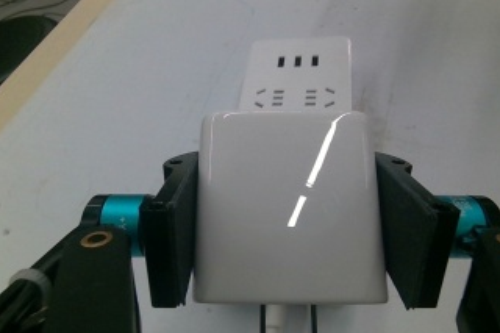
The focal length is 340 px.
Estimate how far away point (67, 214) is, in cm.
27.7
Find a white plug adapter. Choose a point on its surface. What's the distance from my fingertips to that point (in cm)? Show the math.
Where the fingertips would meet: at (282, 197), depth: about 11.4 cm
White plug adapter: at (288, 243), depth: about 8.8 cm
Ahead = object depth - fingertip depth = 8.8 - 11.4 = -2.6 cm
Right of the fingertips: about -0.1 cm
Down from the fingertips: about 1.0 cm
Straight-line distance = sqrt(ahead^2 + right^2 + down^2) = sqrt((-2.6)^2 + (-0.1)^2 + 1.0^2) = 2.8 cm
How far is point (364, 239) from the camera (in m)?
0.087
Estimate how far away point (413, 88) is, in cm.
28.5
